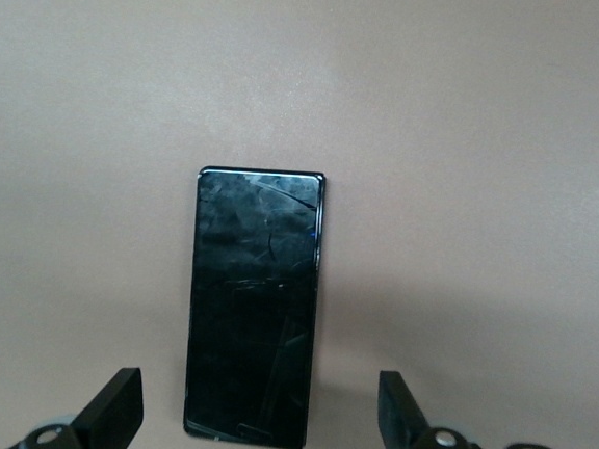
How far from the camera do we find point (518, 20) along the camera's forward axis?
8.80 inches

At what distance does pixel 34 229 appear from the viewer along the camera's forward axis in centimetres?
24.2

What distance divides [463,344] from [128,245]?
8.09 inches

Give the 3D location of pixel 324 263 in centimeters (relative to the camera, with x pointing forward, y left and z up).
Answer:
(23.4, -1.5, -2.3)

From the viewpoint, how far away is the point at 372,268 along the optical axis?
0.763 feet

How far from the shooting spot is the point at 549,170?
225 millimetres

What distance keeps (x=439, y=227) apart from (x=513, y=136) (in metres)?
0.064

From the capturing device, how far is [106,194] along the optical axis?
23.9 centimetres

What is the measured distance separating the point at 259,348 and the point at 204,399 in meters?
0.046

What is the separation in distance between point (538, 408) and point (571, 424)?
20mm

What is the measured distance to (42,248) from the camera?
24.2cm

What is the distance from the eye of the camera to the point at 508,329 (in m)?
0.230

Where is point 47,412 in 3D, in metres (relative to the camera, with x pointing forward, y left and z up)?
(0.246, 0.160, -0.119)

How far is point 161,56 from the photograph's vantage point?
0.234m

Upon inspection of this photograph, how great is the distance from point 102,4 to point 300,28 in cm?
11.8

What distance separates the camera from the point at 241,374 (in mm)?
230

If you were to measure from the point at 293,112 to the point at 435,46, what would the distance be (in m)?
0.086

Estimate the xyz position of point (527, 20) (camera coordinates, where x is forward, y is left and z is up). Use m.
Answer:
(0.223, -0.124, 0.112)
